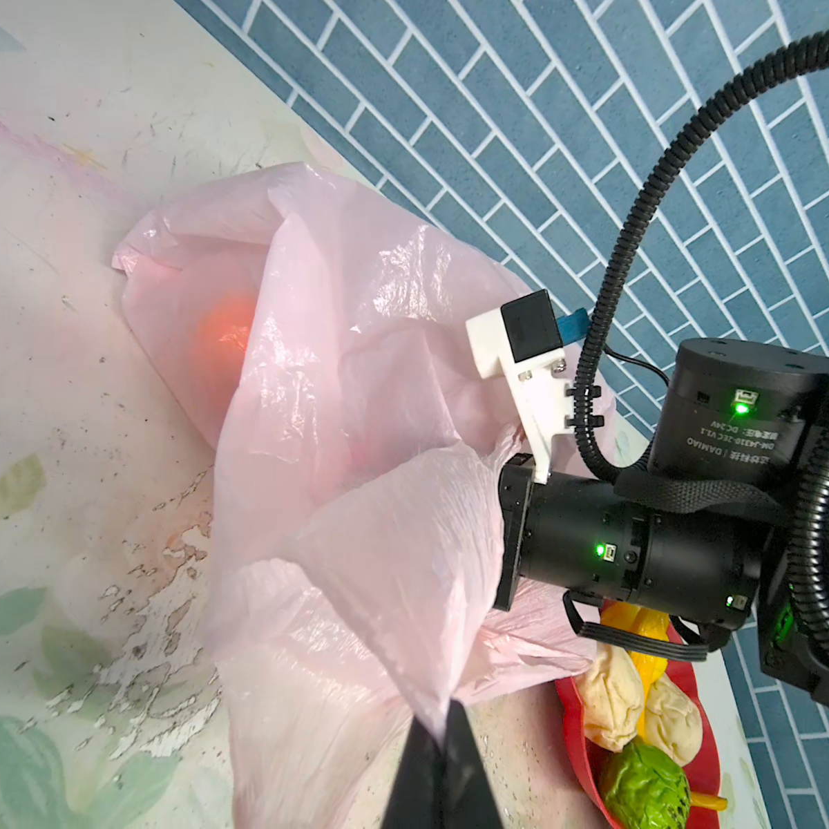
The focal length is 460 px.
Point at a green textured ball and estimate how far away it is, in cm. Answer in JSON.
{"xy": [644, 784], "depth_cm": 37.2}
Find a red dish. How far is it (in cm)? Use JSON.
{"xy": [589, 755], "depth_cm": 40.2}
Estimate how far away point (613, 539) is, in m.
0.22
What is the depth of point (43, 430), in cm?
23.1
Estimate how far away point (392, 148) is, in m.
0.56
